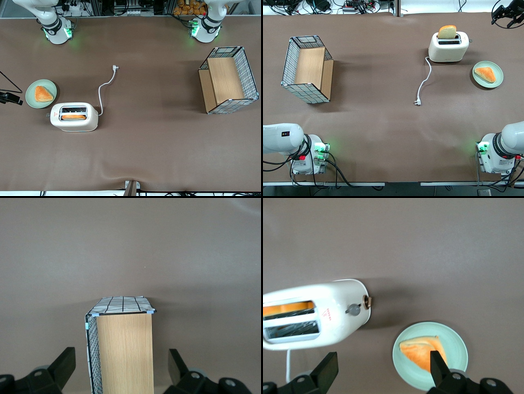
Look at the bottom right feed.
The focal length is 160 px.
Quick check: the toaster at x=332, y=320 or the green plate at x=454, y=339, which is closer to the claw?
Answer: The toaster — that one's closer.
